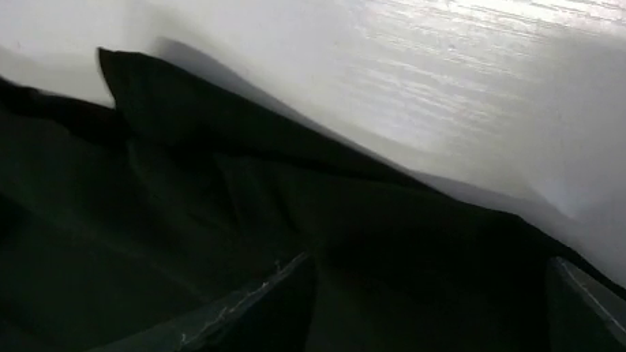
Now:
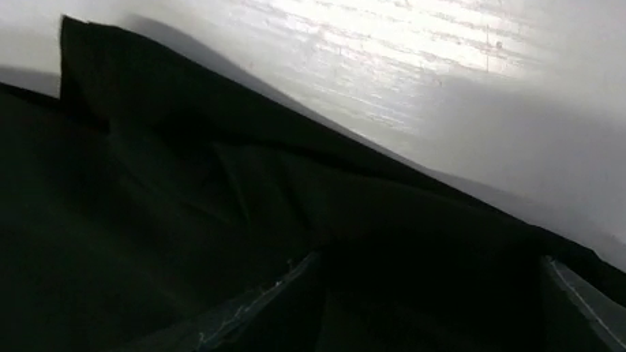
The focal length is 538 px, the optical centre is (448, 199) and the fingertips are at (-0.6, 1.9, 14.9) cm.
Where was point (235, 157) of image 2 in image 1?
[232, 168]
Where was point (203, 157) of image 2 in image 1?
[205, 168]
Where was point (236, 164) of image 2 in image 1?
[233, 174]
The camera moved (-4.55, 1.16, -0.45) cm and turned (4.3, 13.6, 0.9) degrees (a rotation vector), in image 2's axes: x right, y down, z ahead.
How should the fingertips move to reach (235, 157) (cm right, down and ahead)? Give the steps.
Match in image 1: (232, 168)
Lens distortion: small
Corrected for the turn = (232, 168) rotated by (-4.3, -13.6, -0.9) degrees = (65, 212)
Shift in x = 65 − 235 = -170 px
Pixels from centre = 65 − 448 = -383 px
Depth = (focal length × move right − pixels from centre × move ahead) ÷ shift = (538 × (-4.55) − (-383) × (-0.45)) ÷ (-170) = (-2447.9 − 172.35) ÷ (-170) = -2620.25 ÷ (-170) = 15.4 cm
Right of the camera = (x − centre x) × depth ÷ focal length = (235 − 448) × 15.4 ÷ 538 = -6.1 cm
Down from the camera = (y − centre y) × depth ÷ focal length = (157 − 199) × 15.4 ÷ 538 = -1.2 cm
Offset = (right, down, depth) − fingertips = (-6.1, -1.2, 15.4) − (-0.6, 1.9, 14.9) = (-5.5, -3.1, 0.5) cm
Between the fingers? no
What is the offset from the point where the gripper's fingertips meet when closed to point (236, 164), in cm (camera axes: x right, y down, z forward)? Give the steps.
Match in image 1: (233, 174)
Lens distortion: small
Corrected for the turn = (233, 174) rotated by (-4.3, -13.6, -0.9) degrees = (66, 219)
Shift in x = 66 − 236 = -170 px
Pixels from centre = 66 − 448 = -382 px
Depth = (focal length × move right − pixels from centre × move ahead) ÷ shift = (538 × (-4.55) − (-382) × (-0.45)) ÷ (-170) = (-2447.9 − 171.9) ÷ (-170) = -2619.8 ÷ (-170) = 15.4 cm
Right of the camera = (x − centre x) × depth ÷ focal length = (236 − 448) × 15.4 ÷ 538 = -6.1 cm
Down from the camera = (y − centre y) × depth ÷ focal length = (164 − 199) × 15.4 ÷ 538 = -1.0 cm
Offset = (right, down, depth) − fingertips = (-6.1, -1.0, 15.4) − (-0.6, 1.9, 14.9) = (-5.5, -2.9, 0.5) cm
Between the fingers? no
